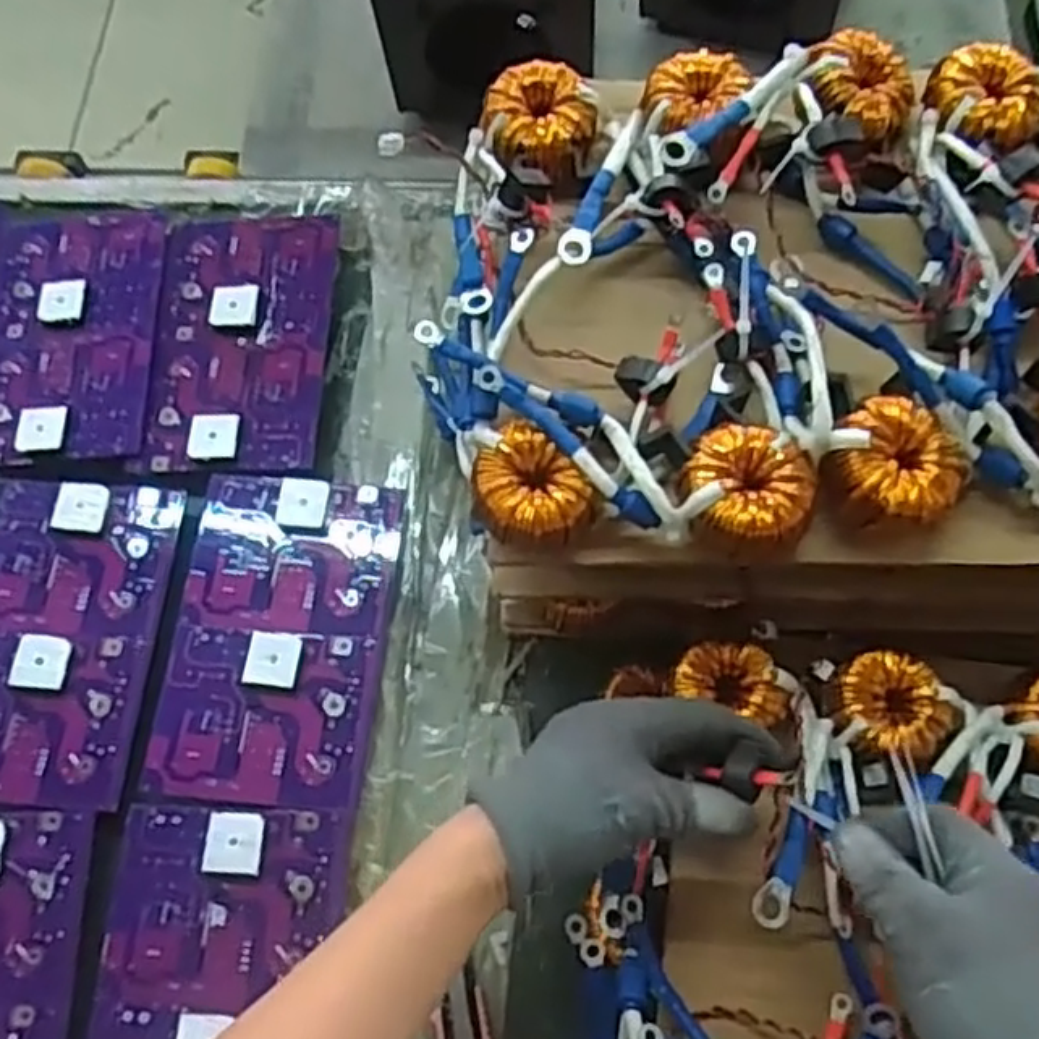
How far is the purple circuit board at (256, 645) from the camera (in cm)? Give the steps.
Edge pixels: (303, 480), (249, 807)
Actual span: about 19.9 cm
Span in pixels = sqrt((303 - 249)^2 + (807 - 480)^2) = 331 px
Focal length: about 1010 px
Depth = focal length * actual span / span in pixels = 1010 * 19.9 / 331 = 60.7 cm
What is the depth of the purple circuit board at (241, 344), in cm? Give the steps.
Edge pixels: (266, 216), (236, 470)
Actual span: about 17.5 cm
Span in pixels = sqrt((266 - 236)^2 + (470 - 216)^2) = 256 px
Depth = focal length * actual span / span in pixels = 1010 * 17.5 / 256 = 69.0 cm
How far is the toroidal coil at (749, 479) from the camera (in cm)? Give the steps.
Edge pixels: (681, 487), (817, 487)
Actual span: about 6.4 cm
Span in pixels = 817 - 681 = 136 px
Depth = focal length * actual span / span in pixels = 1010 * 6.4 / 136 = 47.5 cm
